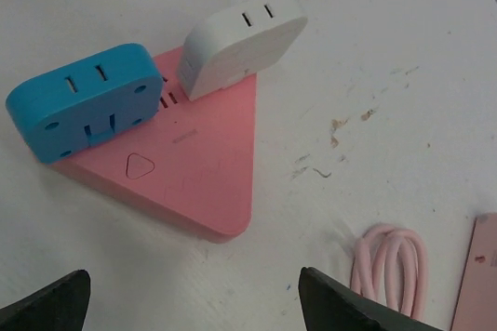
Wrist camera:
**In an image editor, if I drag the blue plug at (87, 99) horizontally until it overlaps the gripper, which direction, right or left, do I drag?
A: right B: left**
A

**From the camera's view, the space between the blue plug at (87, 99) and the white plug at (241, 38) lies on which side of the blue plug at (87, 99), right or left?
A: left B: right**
B

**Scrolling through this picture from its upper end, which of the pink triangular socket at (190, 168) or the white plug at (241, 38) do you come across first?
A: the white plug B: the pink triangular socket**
A

